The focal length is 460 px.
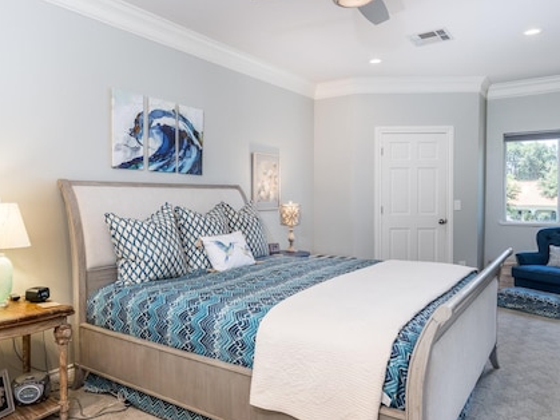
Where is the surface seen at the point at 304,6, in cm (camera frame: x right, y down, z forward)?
(17, -152, 345)

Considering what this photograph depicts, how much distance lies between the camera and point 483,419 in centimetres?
266

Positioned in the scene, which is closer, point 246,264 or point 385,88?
point 246,264

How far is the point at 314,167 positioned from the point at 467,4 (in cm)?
279

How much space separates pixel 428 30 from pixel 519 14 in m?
0.66

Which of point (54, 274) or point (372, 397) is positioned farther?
point (54, 274)

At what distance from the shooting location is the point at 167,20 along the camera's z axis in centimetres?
359

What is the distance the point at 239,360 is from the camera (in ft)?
6.93

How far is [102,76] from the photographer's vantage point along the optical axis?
3188 mm

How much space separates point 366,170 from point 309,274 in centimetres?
304

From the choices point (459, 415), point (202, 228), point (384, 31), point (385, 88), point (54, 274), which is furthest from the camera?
point (385, 88)

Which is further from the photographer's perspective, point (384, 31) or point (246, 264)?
point (384, 31)

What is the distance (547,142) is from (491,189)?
2.79 ft

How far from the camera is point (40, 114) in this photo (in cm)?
280

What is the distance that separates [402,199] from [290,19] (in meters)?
2.97

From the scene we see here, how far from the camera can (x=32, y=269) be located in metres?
2.76

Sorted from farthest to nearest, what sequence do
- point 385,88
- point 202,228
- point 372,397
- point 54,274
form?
point 385,88 → point 202,228 → point 54,274 → point 372,397

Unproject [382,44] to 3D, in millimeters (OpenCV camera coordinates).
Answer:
(953, -1559, 4449)

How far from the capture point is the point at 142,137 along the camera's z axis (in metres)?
3.48

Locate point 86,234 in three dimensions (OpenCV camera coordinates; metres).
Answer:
(-1.26, 0.16, 2.84)

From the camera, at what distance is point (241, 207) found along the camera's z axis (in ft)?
14.2

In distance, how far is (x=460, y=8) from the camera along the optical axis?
12.0ft

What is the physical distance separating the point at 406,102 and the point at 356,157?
2.95 feet
